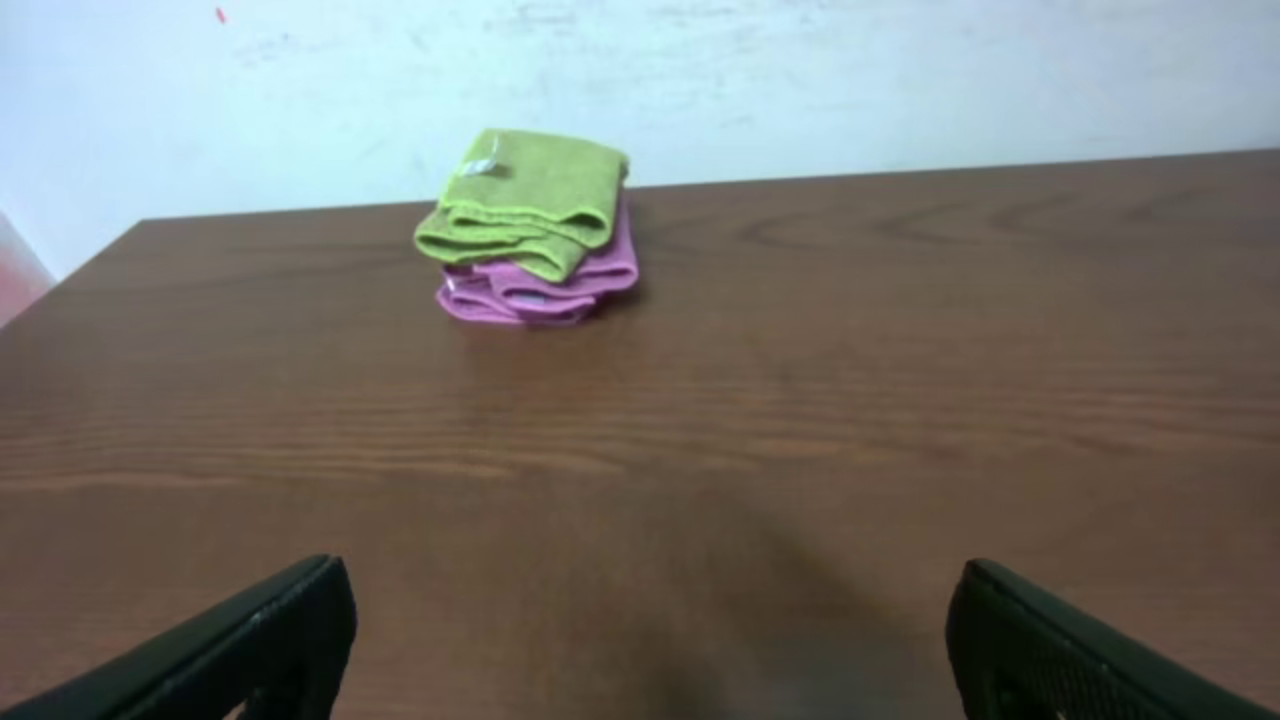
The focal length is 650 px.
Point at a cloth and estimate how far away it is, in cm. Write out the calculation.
Position in the image: (523, 211)
Edge pixels: (446, 189), (612, 218)
Apparent size = sqrt((612 - 446)**2 + (218 - 189)**2) = 169 px
Real size ~ 11.2 cm
Depth = focal length * real size / apparent size = 650 * 11.2 / 169 = 43.1 cm
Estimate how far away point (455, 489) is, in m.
0.356
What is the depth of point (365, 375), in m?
0.440
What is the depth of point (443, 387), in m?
0.424
